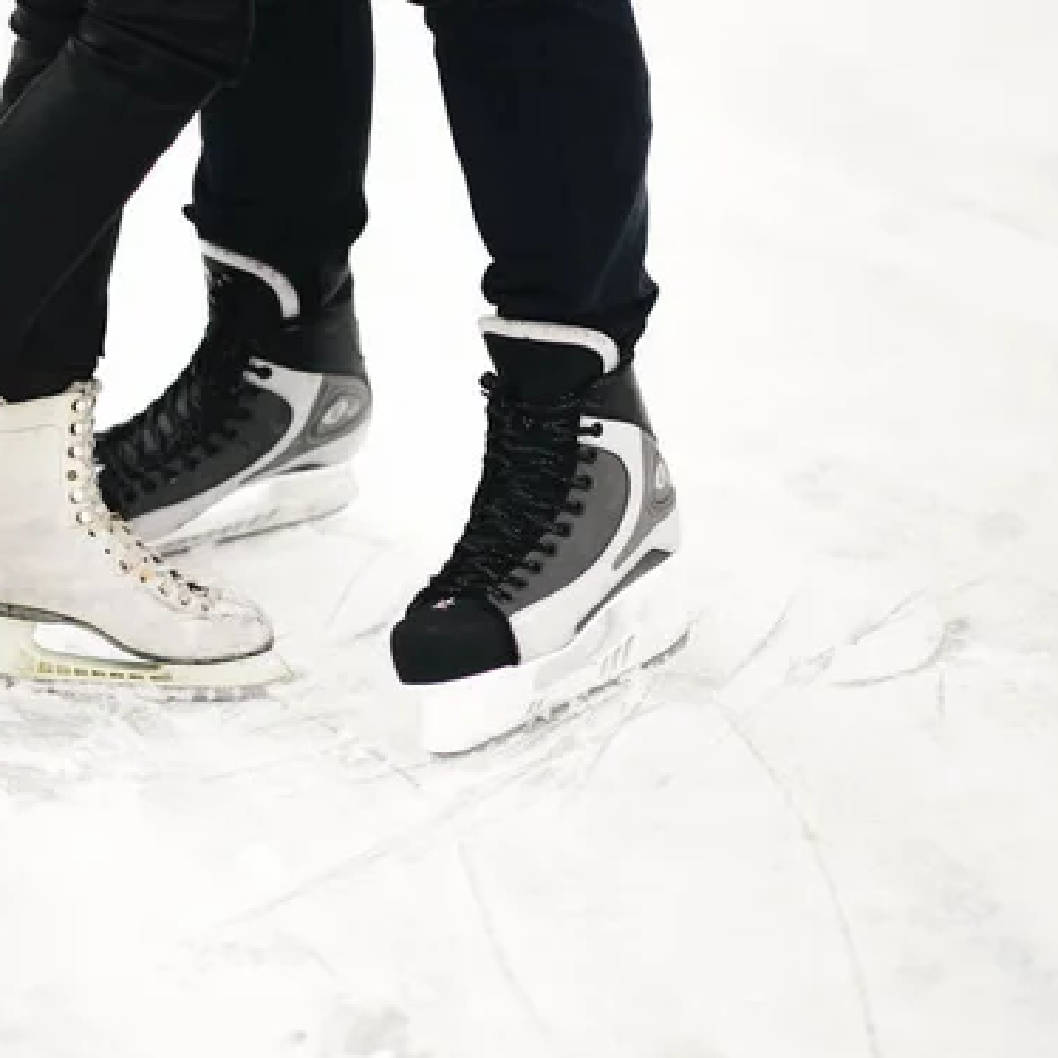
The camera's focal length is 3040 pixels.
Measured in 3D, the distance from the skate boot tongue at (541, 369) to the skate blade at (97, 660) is 0.41 meters.
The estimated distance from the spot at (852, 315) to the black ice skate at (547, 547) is 0.89 meters.
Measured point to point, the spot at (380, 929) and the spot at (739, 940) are 0.25 meters apart.
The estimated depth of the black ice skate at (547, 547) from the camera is 2.31 meters.
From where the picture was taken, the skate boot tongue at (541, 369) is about 2.28 meters away.
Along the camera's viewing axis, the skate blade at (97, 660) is 2.37 meters out.
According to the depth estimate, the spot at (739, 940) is 2.11 meters from the camera.
